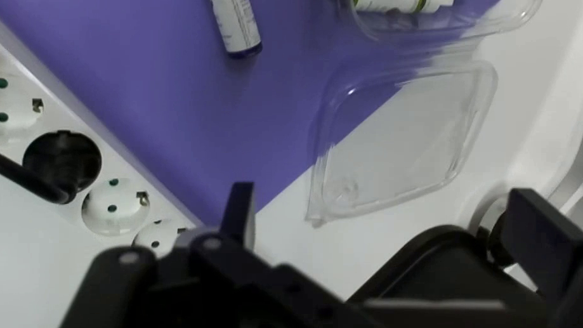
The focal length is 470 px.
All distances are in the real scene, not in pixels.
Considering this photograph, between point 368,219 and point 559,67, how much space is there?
10.46 inches

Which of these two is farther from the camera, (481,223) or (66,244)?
(481,223)

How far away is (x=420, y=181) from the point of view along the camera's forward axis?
17.92 inches

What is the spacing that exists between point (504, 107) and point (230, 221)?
42.1 cm

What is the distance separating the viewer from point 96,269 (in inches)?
4.11

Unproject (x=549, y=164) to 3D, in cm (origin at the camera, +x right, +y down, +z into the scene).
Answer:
(30.3, 0.1, 54.4)

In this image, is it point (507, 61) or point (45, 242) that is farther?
point (507, 61)

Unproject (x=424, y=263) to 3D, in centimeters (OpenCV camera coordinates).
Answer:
(13.4, 10.0, 47.2)

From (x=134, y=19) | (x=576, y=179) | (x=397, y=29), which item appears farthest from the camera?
(x=576, y=179)

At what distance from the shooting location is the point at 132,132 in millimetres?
309

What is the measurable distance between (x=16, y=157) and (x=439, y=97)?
0.338m

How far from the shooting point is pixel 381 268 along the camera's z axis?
477 millimetres

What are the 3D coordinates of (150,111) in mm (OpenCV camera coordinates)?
(-94, -35, 309)

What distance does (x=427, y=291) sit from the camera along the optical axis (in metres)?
0.455

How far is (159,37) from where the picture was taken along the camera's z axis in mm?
294

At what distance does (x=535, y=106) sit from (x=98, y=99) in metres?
0.432

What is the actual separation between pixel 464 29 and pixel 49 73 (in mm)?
330

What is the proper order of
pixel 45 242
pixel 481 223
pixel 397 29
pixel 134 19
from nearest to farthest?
pixel 134 19 → pixel 45 242 → pixel 397 29 → pixel 481 223

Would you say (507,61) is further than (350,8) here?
Yes

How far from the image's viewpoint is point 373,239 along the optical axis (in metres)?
0.457

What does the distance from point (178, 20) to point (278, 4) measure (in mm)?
71

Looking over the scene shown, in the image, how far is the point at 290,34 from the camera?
334 mm

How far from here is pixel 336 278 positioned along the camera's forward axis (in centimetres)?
45.3
